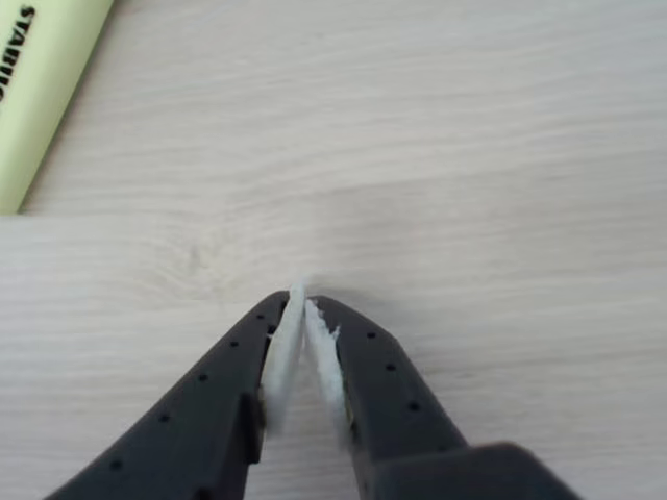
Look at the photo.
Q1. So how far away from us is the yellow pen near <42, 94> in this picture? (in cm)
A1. 12.9 cm

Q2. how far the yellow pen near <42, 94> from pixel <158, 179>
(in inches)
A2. 2.0 in

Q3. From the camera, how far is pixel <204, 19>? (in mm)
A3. 134 mm

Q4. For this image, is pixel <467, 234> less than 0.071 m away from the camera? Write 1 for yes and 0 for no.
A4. 0

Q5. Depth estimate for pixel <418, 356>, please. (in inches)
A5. 4.7 in

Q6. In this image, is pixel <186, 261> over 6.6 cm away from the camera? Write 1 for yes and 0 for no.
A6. 1

